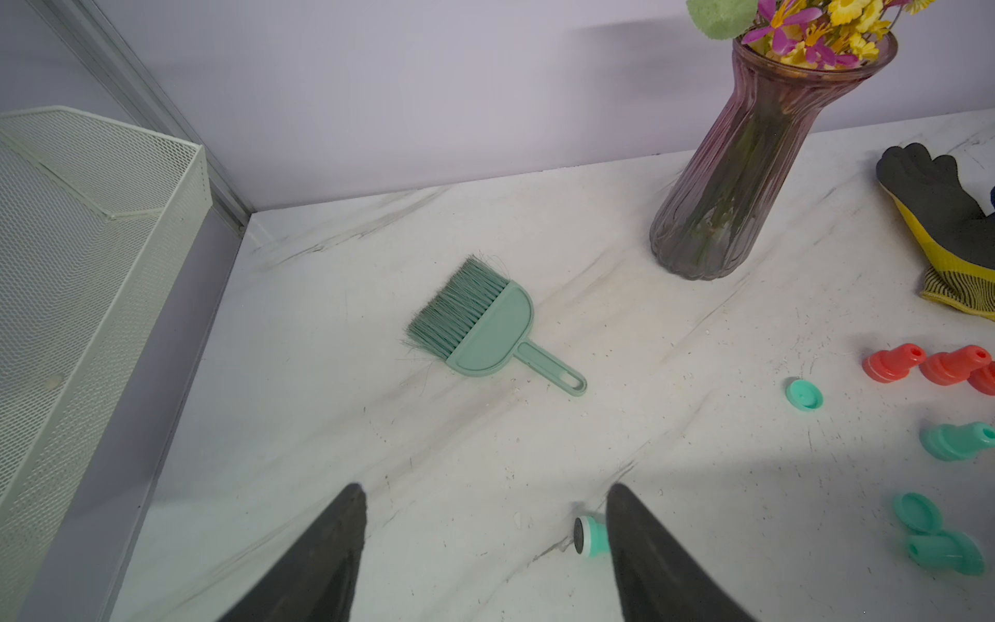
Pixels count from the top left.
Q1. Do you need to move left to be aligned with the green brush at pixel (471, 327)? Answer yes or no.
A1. Yes.

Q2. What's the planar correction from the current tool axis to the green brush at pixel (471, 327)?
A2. Left by 20 millimetres, then down by 107 millimetres.

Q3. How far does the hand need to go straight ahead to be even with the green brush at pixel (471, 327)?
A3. About 274 millimetres.

